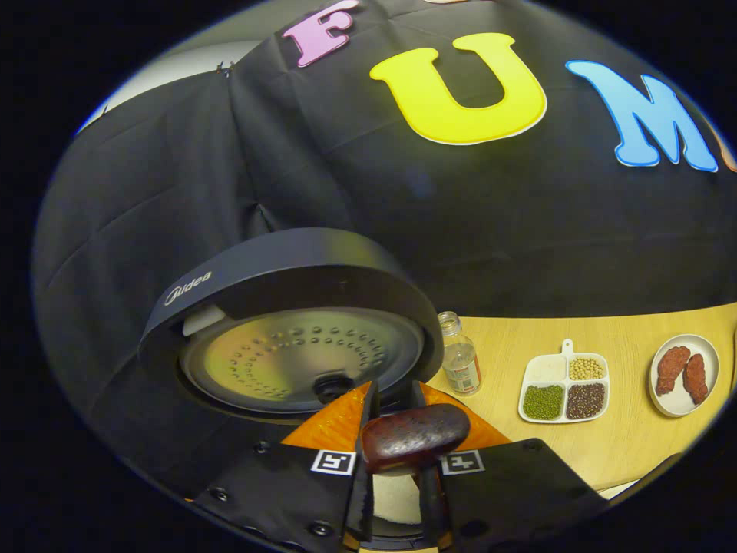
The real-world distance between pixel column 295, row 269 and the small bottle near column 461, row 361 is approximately 31.4 cm.
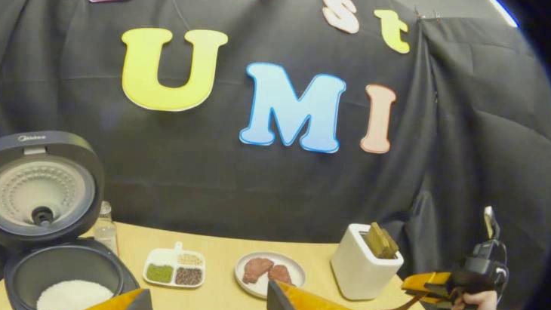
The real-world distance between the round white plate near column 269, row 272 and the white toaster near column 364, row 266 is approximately 28.1 cm.
